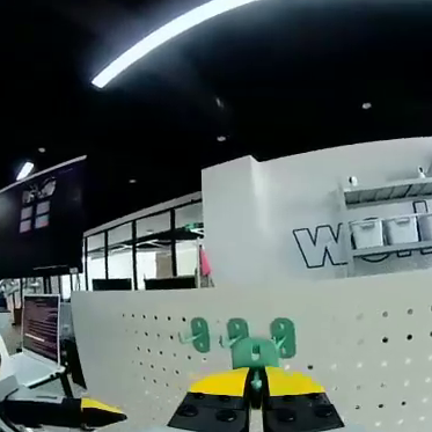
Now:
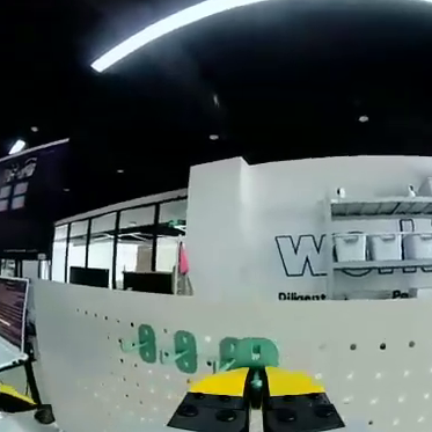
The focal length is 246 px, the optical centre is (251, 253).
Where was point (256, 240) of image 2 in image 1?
[274, 235]
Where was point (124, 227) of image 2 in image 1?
[141, 236]
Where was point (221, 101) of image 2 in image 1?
[225, 102]
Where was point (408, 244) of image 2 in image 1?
[423, 226]
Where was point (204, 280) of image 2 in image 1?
[227, 279]
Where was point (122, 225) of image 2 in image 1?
[139, 234]
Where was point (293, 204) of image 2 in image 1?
[307, 197]
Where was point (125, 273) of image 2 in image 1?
[147, 281]
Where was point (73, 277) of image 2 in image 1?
[97, 288]
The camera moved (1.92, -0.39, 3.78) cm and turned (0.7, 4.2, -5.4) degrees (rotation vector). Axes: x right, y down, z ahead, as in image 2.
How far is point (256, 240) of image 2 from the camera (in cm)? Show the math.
Match in image 1: (274, 235)
Lens distortion: small
Corrected for the turn = (274, 235) rotated by (-0.7, -4.2, 5.4) degrees = (257, 239)
Parallax in x = 257 − 256 = 1 px, too small to triangulate
Estimated depth ≈ 288.3 cm
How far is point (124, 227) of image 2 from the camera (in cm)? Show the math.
Match in image 1: (141, 236)
Lens distortion: too large to triangulate
Estimated depth ≈ 421.3 cm
